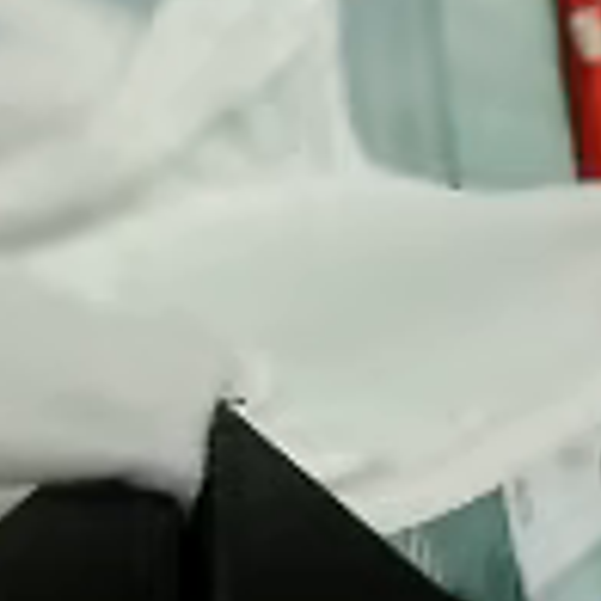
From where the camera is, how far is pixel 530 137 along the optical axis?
1139 mm

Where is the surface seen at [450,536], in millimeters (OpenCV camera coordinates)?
(88, 140, 888)

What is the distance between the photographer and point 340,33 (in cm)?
81.8

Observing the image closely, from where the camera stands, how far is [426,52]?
37.78 inches

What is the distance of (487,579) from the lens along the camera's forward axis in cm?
93.1

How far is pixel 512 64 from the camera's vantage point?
1.130m

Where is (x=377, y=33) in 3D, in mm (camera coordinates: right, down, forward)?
(46, -160, 884)

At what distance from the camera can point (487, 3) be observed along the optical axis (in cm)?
109.8

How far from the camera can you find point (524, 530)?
101.0 cm

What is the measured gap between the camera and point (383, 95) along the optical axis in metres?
0.885

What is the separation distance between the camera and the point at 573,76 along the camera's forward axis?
4.153ft

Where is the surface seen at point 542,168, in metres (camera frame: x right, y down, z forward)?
(0.188, -0.103, 1.158)
